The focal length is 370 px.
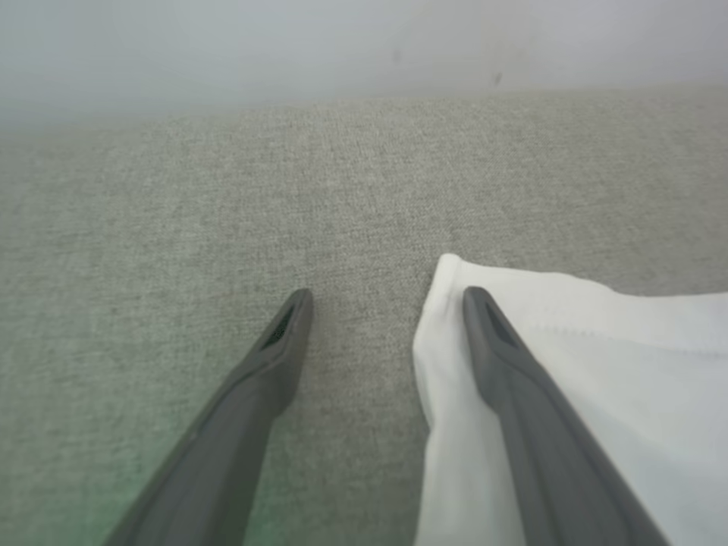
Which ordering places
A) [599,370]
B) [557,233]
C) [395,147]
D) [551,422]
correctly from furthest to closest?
[395,147] → [557,233] → [599,370] → [551,422]

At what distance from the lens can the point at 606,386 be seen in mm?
87

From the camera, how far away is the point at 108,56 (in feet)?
0.793

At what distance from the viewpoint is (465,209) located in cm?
11.8

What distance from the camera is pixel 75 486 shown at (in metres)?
0.075

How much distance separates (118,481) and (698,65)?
54.8 centimetres

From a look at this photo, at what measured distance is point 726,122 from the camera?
146 millimetres

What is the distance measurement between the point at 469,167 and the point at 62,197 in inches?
5.29

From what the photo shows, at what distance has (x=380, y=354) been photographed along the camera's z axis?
0.301 feet

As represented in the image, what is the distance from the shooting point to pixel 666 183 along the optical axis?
12.4 cm

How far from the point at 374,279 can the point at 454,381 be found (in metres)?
0.035

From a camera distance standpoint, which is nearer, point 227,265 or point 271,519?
point 271,519

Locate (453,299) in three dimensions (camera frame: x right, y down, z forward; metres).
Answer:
(0.025, 0.007, 0.101)

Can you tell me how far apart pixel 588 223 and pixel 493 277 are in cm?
4.0

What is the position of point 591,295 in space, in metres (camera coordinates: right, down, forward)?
(0.065, 0.006, 0.101)

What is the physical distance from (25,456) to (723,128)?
0.256 m

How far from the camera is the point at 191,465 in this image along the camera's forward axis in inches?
2.40

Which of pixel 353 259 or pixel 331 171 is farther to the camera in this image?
pixel 331 171

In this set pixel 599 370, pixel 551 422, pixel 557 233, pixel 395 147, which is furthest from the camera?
pixel 395 147

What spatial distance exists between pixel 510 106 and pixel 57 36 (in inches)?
10.46

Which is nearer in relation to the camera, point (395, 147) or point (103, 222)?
point (103, 222)

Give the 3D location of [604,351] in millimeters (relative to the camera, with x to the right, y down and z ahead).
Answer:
(63, 21, 92)

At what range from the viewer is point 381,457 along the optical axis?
7.7 cm
